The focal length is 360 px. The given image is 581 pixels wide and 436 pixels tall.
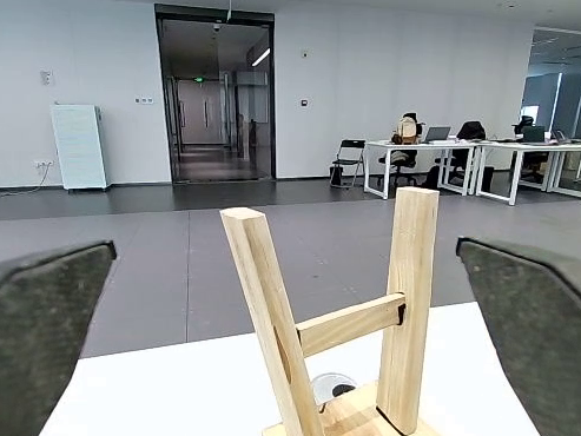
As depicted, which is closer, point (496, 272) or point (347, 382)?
point (496, 272)

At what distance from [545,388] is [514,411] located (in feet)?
1.33

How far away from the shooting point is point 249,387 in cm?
40.9

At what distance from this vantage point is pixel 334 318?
260 millimetres

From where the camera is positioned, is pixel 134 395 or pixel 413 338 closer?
pixel 413 338

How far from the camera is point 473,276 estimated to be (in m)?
0.09

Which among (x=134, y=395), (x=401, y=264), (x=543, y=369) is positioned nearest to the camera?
(x=543, y=369)

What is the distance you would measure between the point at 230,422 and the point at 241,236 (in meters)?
0.25

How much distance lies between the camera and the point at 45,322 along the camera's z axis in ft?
0.26

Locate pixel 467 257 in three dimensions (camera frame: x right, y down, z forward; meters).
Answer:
(0.047, 0.011, 0.093)

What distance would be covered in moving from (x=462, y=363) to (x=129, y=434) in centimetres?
40.1

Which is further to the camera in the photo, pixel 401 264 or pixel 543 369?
pixel 401 264

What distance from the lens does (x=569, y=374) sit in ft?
0.21

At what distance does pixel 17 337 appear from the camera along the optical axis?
0.235ft

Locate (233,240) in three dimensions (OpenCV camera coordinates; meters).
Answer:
(-0.036, 0.015, 0.229)

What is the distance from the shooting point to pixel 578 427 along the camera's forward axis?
6.2 cm

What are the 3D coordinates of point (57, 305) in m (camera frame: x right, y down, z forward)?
(-0.051, 0.020, 0.081)

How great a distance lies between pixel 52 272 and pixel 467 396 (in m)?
0.45

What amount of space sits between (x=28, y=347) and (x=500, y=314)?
102mm

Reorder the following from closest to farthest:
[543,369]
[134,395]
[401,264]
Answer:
[543,369]
[401,264]
[134,395]

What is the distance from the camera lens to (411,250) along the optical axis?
27.6cm

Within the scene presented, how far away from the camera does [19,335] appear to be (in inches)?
2.84

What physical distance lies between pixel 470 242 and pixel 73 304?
9.9cm
